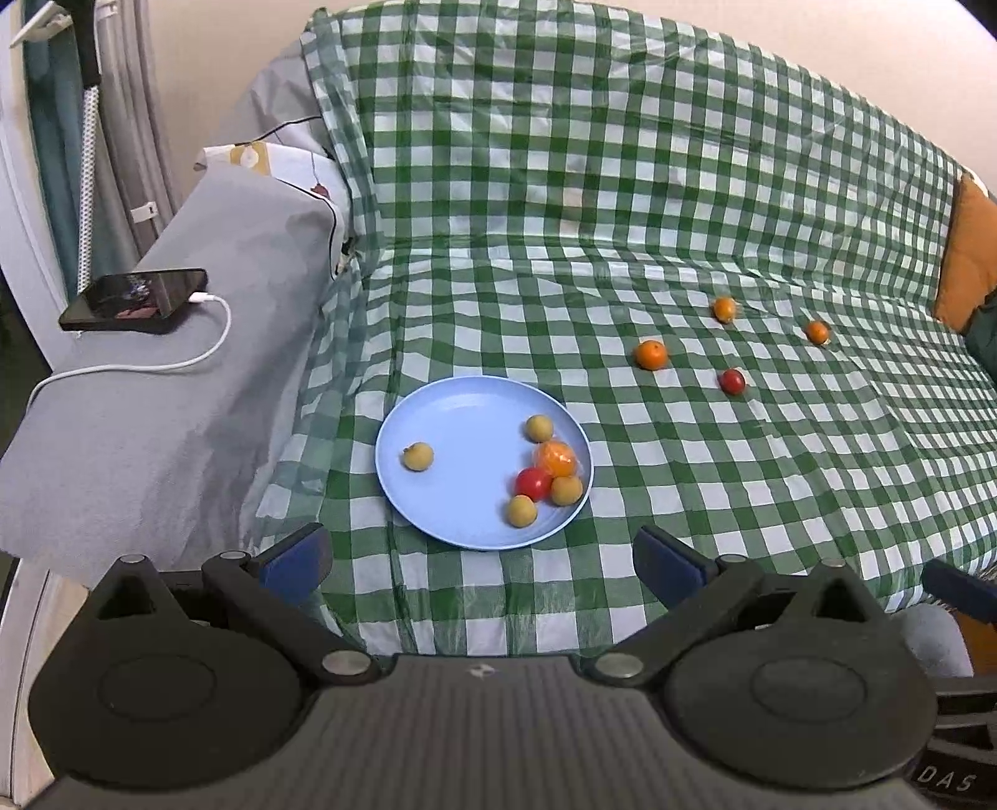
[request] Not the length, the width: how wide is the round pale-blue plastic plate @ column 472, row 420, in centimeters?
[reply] about 19.7 cm
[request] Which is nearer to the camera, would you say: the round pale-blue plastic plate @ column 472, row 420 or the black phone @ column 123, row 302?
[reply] the black phone
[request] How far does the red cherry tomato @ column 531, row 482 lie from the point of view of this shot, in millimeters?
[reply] about 400 mm
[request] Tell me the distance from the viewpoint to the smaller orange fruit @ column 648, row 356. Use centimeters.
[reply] about 54.0 cm
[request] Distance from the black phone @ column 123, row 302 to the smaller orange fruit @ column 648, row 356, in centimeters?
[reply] about 56.9 cm
